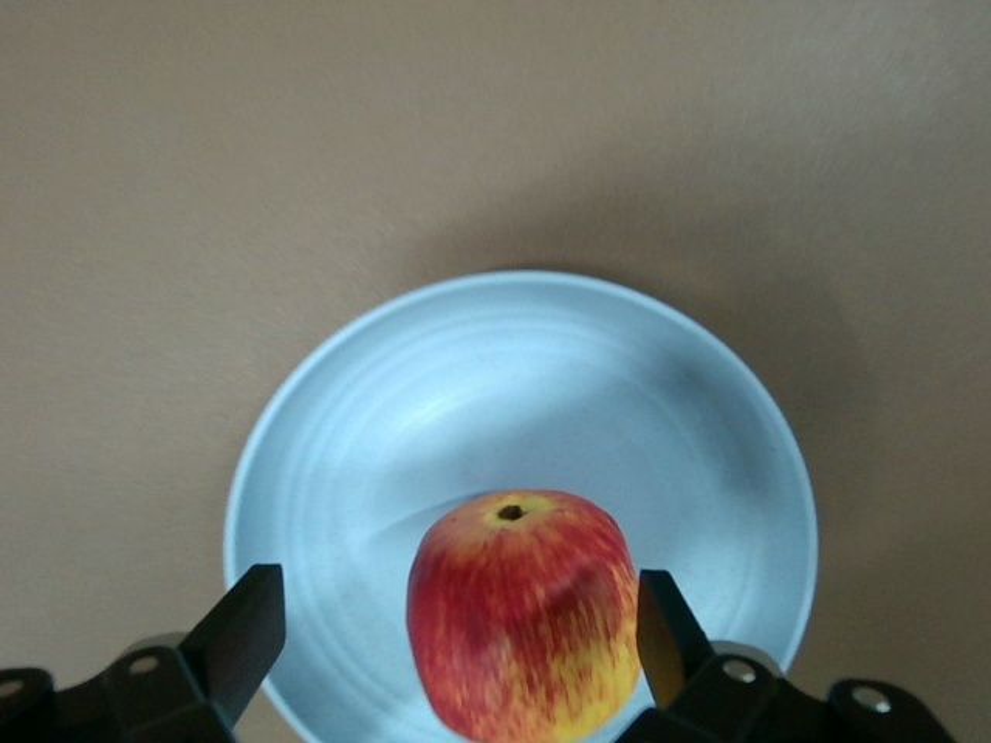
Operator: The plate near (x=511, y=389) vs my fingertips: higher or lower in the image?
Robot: The plate near (x=511, y=389) is higher in the image.
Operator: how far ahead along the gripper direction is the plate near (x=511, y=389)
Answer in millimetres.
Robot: The plate near (x=511, y=389) is 53 mm ahead.
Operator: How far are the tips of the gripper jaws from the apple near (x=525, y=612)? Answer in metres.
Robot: 0.020 m away.
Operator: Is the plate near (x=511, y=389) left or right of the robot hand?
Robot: Right, I think.
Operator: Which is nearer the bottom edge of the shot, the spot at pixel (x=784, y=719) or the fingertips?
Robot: The spot at pixel (x=784, y=719) is nearer the bottom of the shot than the fingertips.
